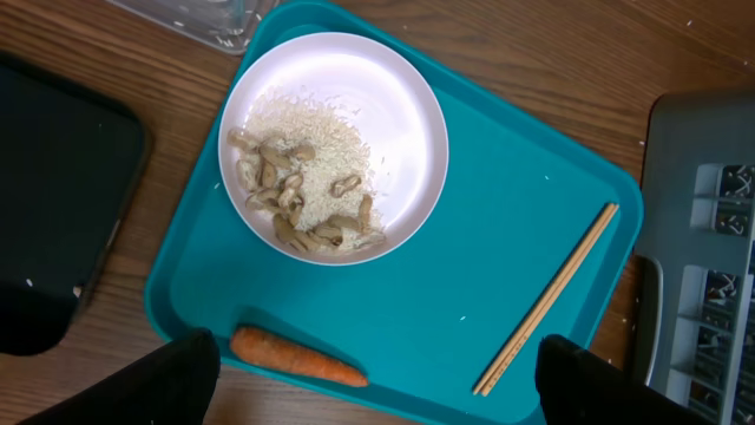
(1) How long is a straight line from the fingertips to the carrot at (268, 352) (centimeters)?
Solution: 24.2 cm
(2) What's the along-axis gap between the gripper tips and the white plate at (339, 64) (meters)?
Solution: 0.264 m
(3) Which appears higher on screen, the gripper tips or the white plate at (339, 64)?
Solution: the white plate at (339, 64)
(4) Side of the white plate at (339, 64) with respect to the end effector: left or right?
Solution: left
